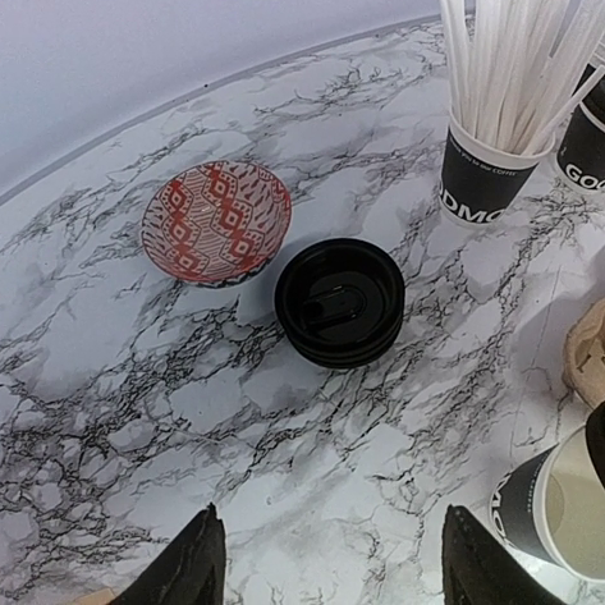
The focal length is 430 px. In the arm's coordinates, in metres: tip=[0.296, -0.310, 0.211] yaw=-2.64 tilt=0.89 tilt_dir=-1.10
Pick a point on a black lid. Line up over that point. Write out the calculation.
Black lid: pixel (339, 294)
Going straight down, the gripper lands at: (324, 515)
Offset right in the picture ≈ 0.012 m
Offset up in the picture ≈ 0.153 m
Picture right, in the arm's axes = (cos(yaw), sin(yaw)) = (cos(-2.64), sin(-2.64)) = (-0.877, -0.481)
Picture up, in the arm's axes = (-sin(yaw), cos(yaw)) = (0.481, -0.877)
Move = offset right * picture right + offset up * picture up = 0.012 * (-0.877, -0.481) + 0.153 * (0.481, -0.877) = (0.063, -0.140) m
Target = tip + move = (0.296, -0.310) + (0.063, -0.140) = (0.359, -0.450) m
Length of the move = sqrt(0.063^2 + (-0.140)^2) = 0.154 m
Lined up to begin with (within 0.02 m)? 0.154 >= 0.02, so no
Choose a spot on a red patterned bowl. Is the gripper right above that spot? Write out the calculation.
Red patterned bowl: pixel (214, 227)
Going straight down, the gripper lands at: (324, 515)
Offset right in the picture ≈ -0.094 m
Offset up in the picture ≈ 0.232 m
Picture right, in the arm's axes = (cos(yaw), sin(yaw)) = (cos(-2.64), sin(-2.64)) = (-0.877, -0.481)
Picture up, in the arm's axes = (-sin(yaw), cos(yaw)) = (0.481, -0.877)
Move = offset right * picture right + offset up * picture up = -0.094 * (-0.877, -0.481) + 0.232 * (0.481, -0.877) = (0.194, -0.158) m
Target = tip + move = (0.296, -0.310) + (0.194, -0.158) = (0.490, -0.468) m
Length of the move = sqrt(0.194^2 + (-0.158)^2) = 0.250 m
Lined up (within 0.02 m)? 0.250 >= 0.02, so no
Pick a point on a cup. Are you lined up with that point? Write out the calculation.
Cup: pixel (555, 514)
Going straight down, the gripper lands at: (324, 515)
Offset right in the picture ≈ 0.112 m
Offset up in the picture ≈ -0.008 m
Picture right, in the arm's axes = (cos(yaw), sin(yaw)) = (cos(-2.64), sin(-2.64)) = (-0.877, -0.481)
Picture up, in the arm's axes = (-sin(yaw), cos(yaw)) = (0.481, -0.877)
Move = offset right * picture right + offset up * picture up = 0.112 * (-0.877, -0.481) + (-0.008) * (0.481, -0.877) = (-0.102, -0.047) m
Target = tip + move = (0.296, -0.310) + (-0.102, -0.047) = (0.194, -0.357) m
Length of the move = sqrt((-0.102)^2 + (-0.047)^2) = 0.112 m
Lined up (within 0.02 m)? 0.112 >= 0.02, so no
